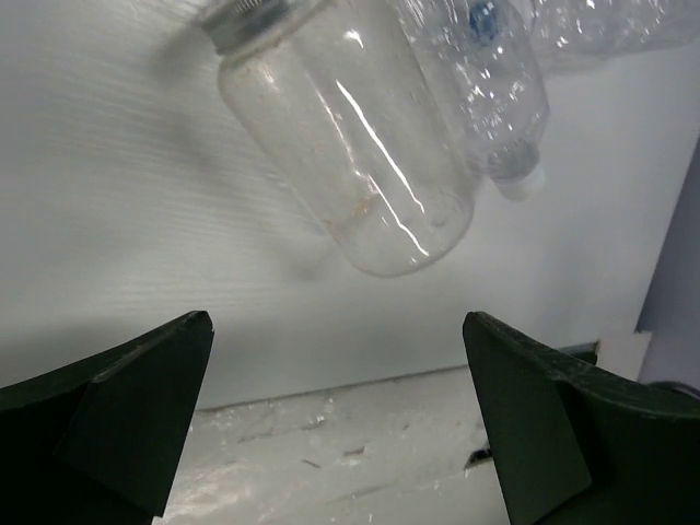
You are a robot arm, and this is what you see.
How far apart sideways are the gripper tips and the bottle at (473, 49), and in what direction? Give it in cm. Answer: Right: 8.0 cm
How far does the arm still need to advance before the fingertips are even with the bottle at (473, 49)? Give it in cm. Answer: 18.7 cm
